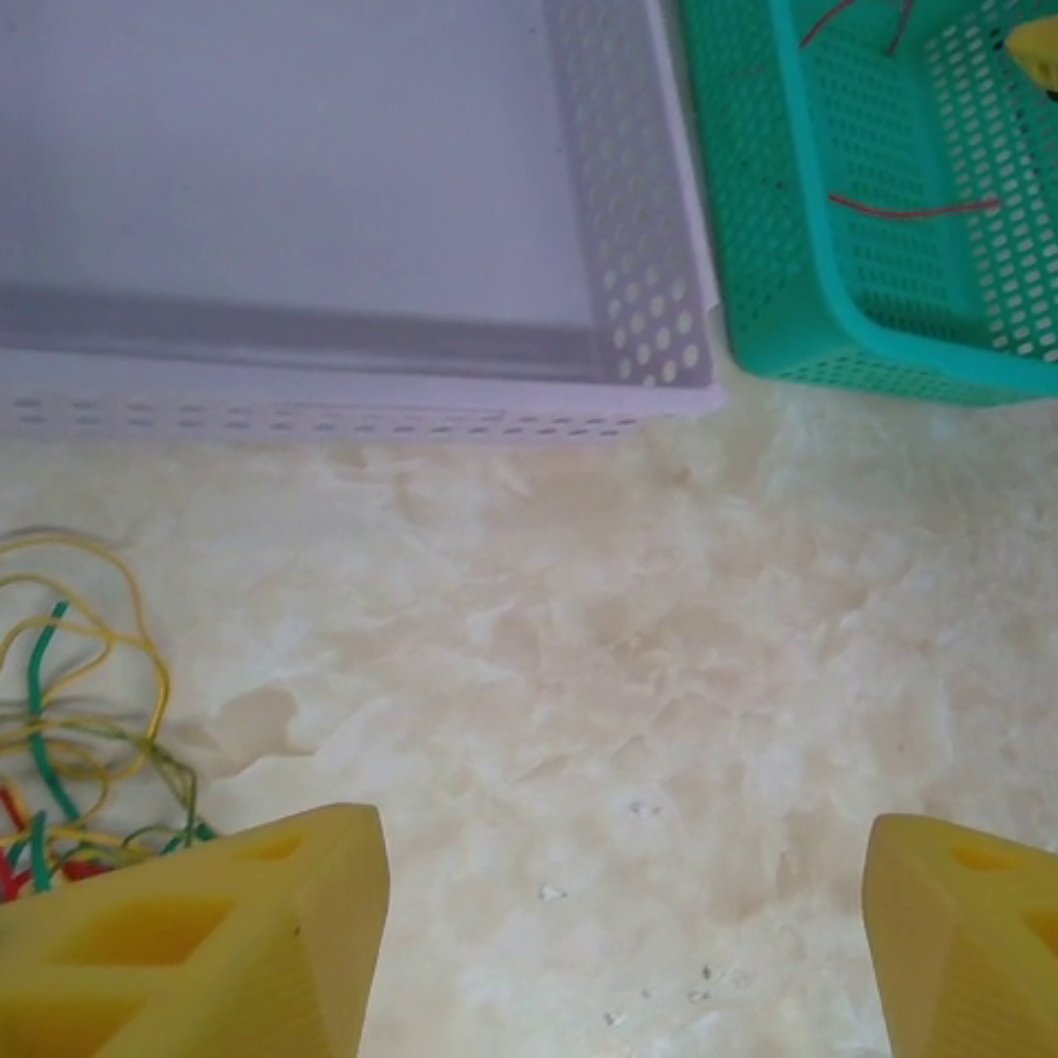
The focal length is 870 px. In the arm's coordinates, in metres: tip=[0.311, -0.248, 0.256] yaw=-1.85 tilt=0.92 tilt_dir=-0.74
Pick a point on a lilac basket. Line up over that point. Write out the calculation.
Lilac basket: pixel (241, 219)
Going straight down, the gripper lands at: (261, 836)
Offset right in the picture ≈ -0.040 m
Offset up in the picture ≈ 0.231 m
Picture right, in the arm's axes = (cos(yaw), sin(yaw)) = (cos(-1.85), sin(-1.85)) = (-0.276, -0.961)
Picture up, in the arm's axes = (-sin(yaw), cos(yaw)) = (0.961, -0.276)
Move = offset right · picture right + offset up · picture up = -0.040 · (-0.276, -0.961) + 0.231 · (0.961, -0.276) = (0.233, -0.025) m
Target = tip + move = (0.311, -0.248) + (0.233, -0.025) = (0.544, -0.273) m
Distance to move = √(0.233² + (-0.025)²) = 0.234 m
Lined up before the move (within 0.02 m)? 0.234 ≥ 0.02, so no
